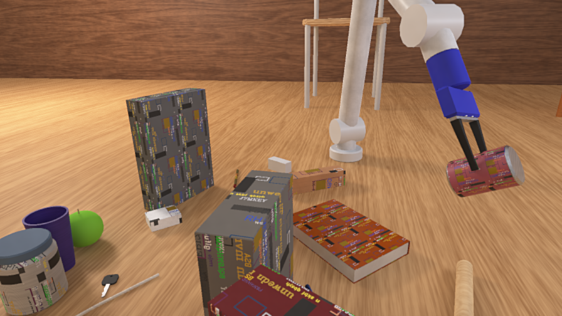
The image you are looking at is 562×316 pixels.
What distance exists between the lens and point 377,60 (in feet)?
6.86

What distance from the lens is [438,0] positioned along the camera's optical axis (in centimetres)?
249.2

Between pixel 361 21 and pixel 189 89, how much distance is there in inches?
19.64

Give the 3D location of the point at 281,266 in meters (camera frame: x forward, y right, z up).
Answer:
(0.437, 0.001, -0.140)

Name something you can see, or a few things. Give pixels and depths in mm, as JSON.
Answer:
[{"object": "box", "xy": [163, 217], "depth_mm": 739}, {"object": "book", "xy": [348, 239], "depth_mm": 642}]

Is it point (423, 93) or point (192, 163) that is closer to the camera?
point (192, 163)

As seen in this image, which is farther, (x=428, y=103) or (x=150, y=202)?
(x=428, y=103)

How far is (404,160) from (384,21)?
87.9 cm

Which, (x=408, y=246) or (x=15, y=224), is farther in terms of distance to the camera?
(x=15, y=224)

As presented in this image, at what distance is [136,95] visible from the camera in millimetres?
2377

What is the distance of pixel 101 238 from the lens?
27.99 inches

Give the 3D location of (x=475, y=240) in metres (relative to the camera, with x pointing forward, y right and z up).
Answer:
(0.683, 0.390, -0.166)

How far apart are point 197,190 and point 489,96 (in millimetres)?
2035

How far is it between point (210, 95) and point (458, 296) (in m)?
2.07

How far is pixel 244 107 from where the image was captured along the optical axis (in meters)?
1.94

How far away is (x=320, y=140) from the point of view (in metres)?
1.33

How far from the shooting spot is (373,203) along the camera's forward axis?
0.84 metres

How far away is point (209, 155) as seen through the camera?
35.91 inches
